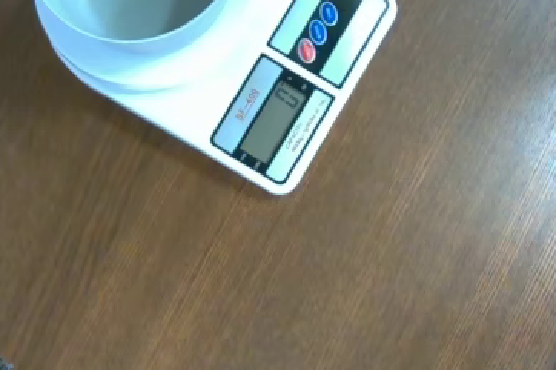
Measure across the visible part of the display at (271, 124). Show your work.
True span ≈ 5.2 cm
Endpoints: (252, 156), (294, 88)
Apparent span = sqrt((294 - 252)^2 + (156 - 88)^2) = 80 px
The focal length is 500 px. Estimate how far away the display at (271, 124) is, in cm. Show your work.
Distance = focal length * true span / apparent span = 500 * 5.2 / 80 = 32.5 cm
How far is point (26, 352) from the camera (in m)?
0.338
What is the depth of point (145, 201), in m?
0.341
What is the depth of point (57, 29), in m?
0.311
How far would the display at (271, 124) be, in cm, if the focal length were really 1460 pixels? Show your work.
Distance = focal length * true span / apparent span = 1460 * 5.2 / 80 = 94.9 cm
